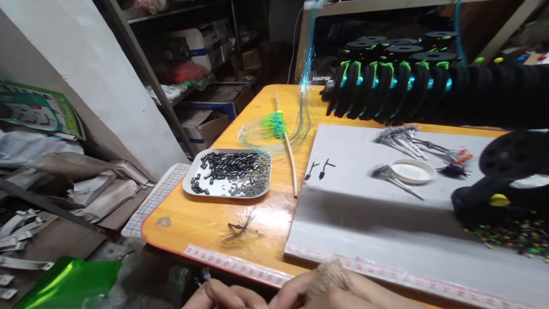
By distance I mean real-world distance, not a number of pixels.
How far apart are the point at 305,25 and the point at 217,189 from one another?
599mm

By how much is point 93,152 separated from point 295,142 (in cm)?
83.9

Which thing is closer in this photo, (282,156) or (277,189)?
(277,189)

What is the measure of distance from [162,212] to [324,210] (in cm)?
22.5

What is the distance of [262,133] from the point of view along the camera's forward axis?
0.446 metres

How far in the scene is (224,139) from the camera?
42.1cm

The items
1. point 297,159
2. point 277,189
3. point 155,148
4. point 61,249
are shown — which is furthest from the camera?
point 155,148

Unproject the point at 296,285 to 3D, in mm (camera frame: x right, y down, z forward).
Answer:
(16, 124, 143)

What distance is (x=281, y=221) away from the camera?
0.900 ft

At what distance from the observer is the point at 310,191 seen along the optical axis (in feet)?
0.981

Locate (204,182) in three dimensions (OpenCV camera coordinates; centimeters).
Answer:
(-11.4, 6.1, 31.8)

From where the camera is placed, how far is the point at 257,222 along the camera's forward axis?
267 millimetres

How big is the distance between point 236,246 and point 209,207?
8.0 centimetres

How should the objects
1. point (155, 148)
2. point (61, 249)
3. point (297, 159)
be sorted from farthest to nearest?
point (155, 148) → point (61, 249) → point (297, 159)

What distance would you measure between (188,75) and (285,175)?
40.49 inches

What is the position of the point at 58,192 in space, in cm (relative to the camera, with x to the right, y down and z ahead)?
(-78.2, 18.0, 60.8)

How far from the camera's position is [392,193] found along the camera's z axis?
30.5cm

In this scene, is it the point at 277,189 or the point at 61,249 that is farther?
the point at 61,249

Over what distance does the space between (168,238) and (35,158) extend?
665 millimetres

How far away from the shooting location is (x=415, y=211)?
0.283 m

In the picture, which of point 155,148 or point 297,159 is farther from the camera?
point 155,148

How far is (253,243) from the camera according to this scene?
24.1cm

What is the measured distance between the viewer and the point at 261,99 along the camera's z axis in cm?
59.2
